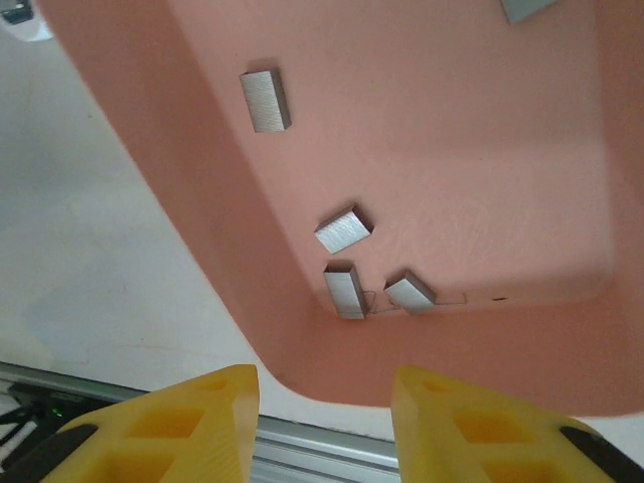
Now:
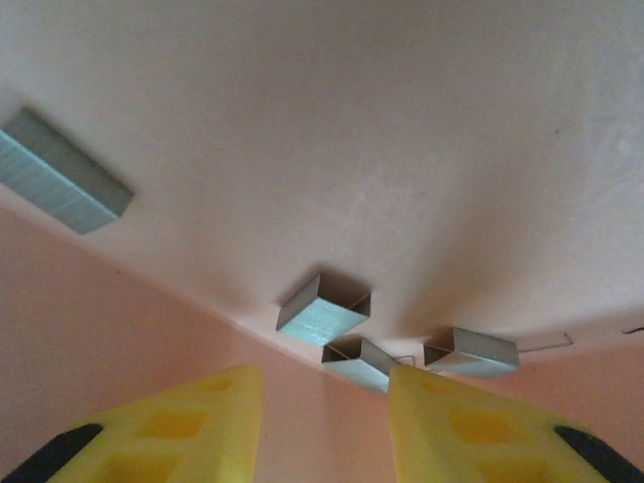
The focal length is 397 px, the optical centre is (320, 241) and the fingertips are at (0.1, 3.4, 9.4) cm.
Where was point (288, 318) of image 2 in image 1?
[325, 225]
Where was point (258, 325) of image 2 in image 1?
[300, 229]
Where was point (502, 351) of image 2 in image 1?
[428, 297]
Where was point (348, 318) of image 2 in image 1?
[359, 232]
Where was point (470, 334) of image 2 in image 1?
[415, 279]
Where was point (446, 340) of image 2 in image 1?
[400, 281]
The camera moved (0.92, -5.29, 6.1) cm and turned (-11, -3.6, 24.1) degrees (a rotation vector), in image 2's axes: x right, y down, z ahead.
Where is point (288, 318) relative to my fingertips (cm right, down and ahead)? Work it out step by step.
Same point in image 1: (325, 225)
Lens distortion: small
Corrected for the turn = (325, 225) rotated by (11, 3.6, -24.1) degrees = (326, 143)
Disparity in y = 143 - 318 = -175 px
Pixels from centre = 143 - 241 = -98 px
Depth = (focal length * move down - pixels from centre * move ahead) / disparity = (397 * (-5.29) - (-98) * 6.1) / (-175) = (-2100.13 - (-597.8)) / (-175) = -1502.33 / (-175) = 8.6 cm
Right of the camera = (x - centre x) * depth / focal length = (288 - 320) * 8.6 / 397 = -0.7 cm
Down from the camera = (y - centre y) * depth / focal length = (318 - 241) * 8.6 / 397 = 1.7 cm
Offset = (right, down, depth) - fingertips = (-0.7, 1.7, 8.6) - (0.1, 3.4, 9.4) = (-0.8, -1.7, -0.8) cm
Between the fingers? no
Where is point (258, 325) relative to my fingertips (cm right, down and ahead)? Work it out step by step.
Same point in image 1: (300, 229)
Lens distortion: small
Corrected for the turn = (300, 229) rotated by (11, 3.6, -24.1) degrees = (305, 158)
Disparity in y = 158 - 325 = -167 px
Pixels from centre = 158 - 241 = -83 px
Depth = (focal length * move down - pixels from centre * move ahead) / disparity = (397 * (-5.29) - (-83) * 6.1) / (-167) = (-2100.13 - (-506.3)) / (-167) = -1593.83 / (-167) = 9.5 cm
Right of the camera = (x - centre x) * depth / focal length = (258 - 320) * 9.5 / 397 = -1.5 cm
Down from the camera = (y - centre y) * depth / focal length = (325 - 241) * 9.5 / 397 = 2.0 cm
Offset = (right, down, depth) - fingertips = (-1.5, 2.0, 9.5) - (0.1, 3.4, 9.4) = (-1.6, -1.4, 0.1) cm
Between the fingers? maybe
